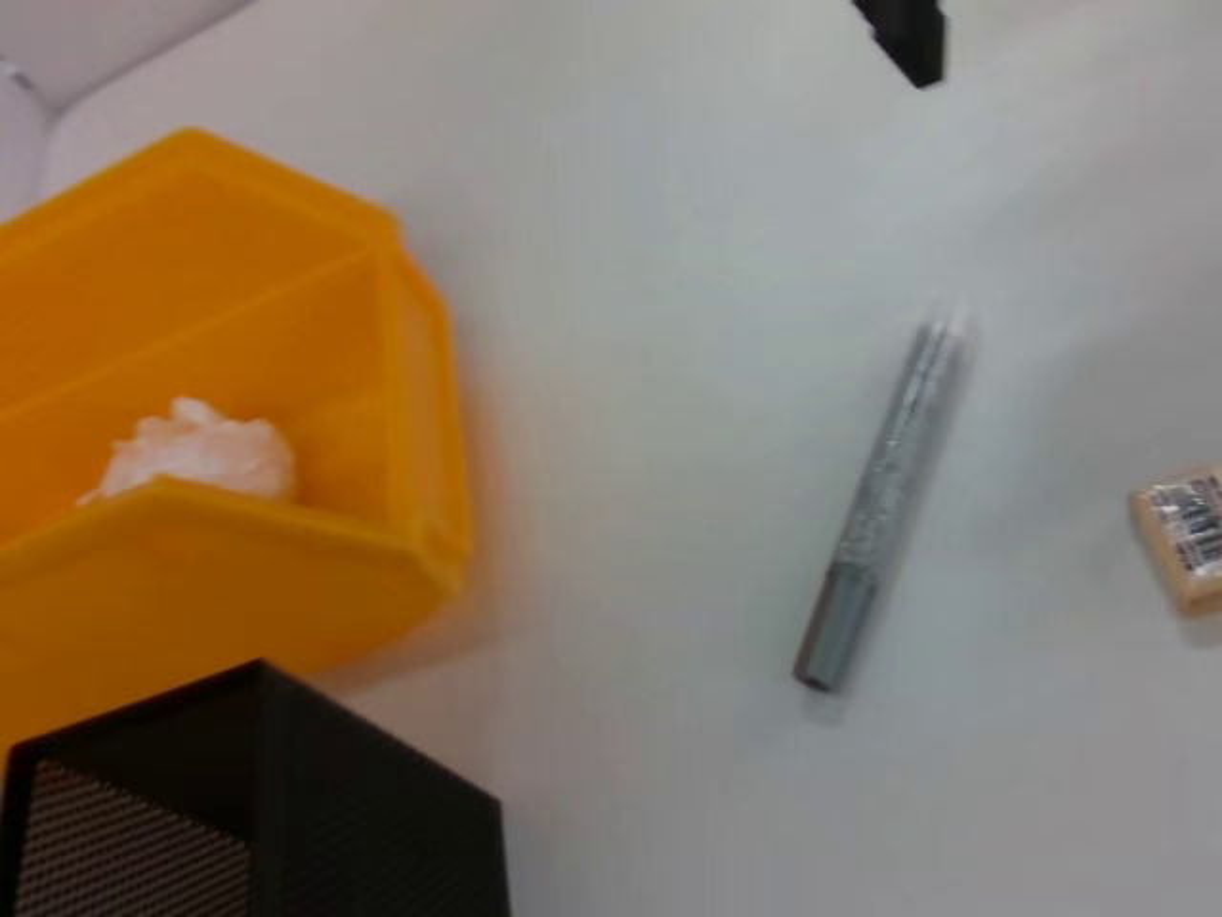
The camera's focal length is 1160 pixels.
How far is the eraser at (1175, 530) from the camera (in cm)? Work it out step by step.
Real size: about 3.1 cm
Edge pixels: (1175, 478), (1175, 608)
Size in the image = 608 - 478 = 130 px
Depth = focal length * real size / size in the image = 1160 * 3.1 / 130 = 27.7 cm
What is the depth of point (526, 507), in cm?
37.5
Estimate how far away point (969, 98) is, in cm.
38.6
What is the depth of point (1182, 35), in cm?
36.3
